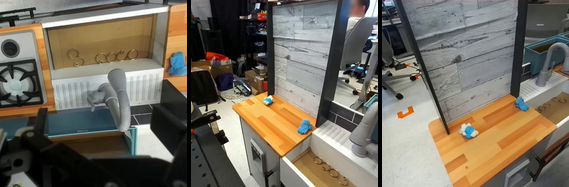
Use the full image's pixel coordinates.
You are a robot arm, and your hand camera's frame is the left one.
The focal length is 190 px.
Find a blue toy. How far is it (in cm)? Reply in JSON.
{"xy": [178, 63], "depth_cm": 51.1}
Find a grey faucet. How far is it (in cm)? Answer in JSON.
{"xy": [124, 105], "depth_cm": 33.0}
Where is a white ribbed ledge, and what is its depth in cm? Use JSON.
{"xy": [145, 89], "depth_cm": 55.7}
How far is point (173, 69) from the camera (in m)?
0.519
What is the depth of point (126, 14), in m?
0.528
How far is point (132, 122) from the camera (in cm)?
51.0
